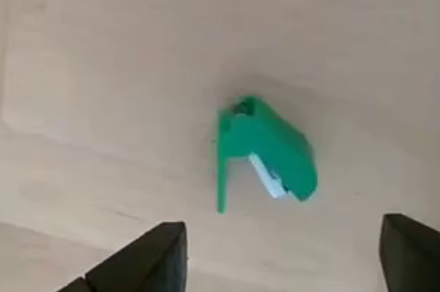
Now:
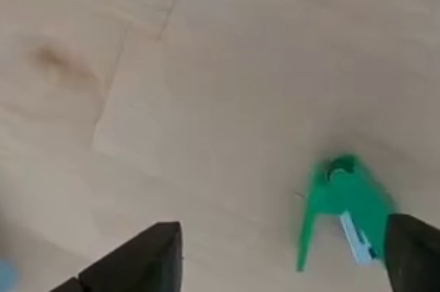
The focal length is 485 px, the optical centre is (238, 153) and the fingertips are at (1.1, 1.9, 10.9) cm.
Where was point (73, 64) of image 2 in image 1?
out of view
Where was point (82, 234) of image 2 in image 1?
[16, 207]
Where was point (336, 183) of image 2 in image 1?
[238, 127]
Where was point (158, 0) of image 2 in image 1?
out of view
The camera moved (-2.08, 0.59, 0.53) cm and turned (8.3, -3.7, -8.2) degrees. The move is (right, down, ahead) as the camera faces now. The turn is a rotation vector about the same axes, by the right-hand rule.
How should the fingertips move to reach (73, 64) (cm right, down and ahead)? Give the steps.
Match in image 1: out of view, so can't triangulate
Depth by eye ≈ 16.4 cm
Right of the camera = (x − centre x) × depth / focal length = (73 − 238) × 16.4 / 485 = -5.6 cm
Down from the camera = (y − centre y) × depth / focal length = (64 − 153) × 16.4 / 485 = -3.0 cm
From the fingertips = (right, down, depth) − fingertips = (-5.6, -3.0, 16.4) − (1.1, 1.9, 10.9) = (-6.7, -4.9, 5.5) cm
Between the fingers? no
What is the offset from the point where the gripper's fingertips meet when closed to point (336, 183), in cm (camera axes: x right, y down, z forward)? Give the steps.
Match in image 1: (238, 127)
Lens distortion: small
Corrected for the turn = (238, 127) rotated by (-8.3, 3.7, 8.2) degrees = (268, 200)
Disparity in x = 268 − 336 = -68 px
Pixels from centre = 268 − 238 = 30 px
Depth = (focal length × move right − pixels from centre × move ahead) / disparity = (485 × (-2.08) − 30 × 0.53) / (-68) = (-1008.8 − 15.9) / (-68) = -1024.7 / (-68) = 15.1 cm
Right of the camera = (x − centre x) × depth / focal length = (336 − 238) × 15.1 / 485 = 3.1 cm
Down from the camera = (y − centre y) × depth / focal length = (183 − 153) × 15.1 / 485 = 0.9 cm
From the fingertips = (right, down, depth) − fingertips = (3.1, 0.9, 15.1) − (1.1, 1.9, 10.9) = (2.0, -1.0, 4.2) cm
Between the fingers? no
